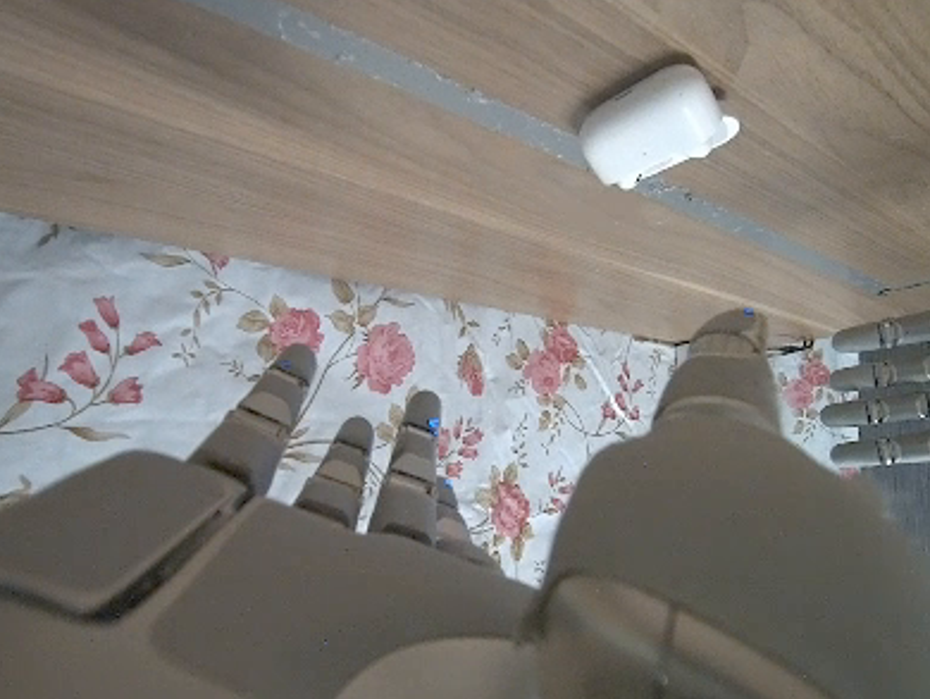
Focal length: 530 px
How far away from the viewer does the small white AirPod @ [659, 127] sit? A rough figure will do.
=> The camera is separated from the small white AirPod @ [659, 127] by 23 cm.
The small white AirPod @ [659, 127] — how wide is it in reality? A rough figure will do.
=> The breadth of the small white AirPod @ [659, 127] is about 4 cm.
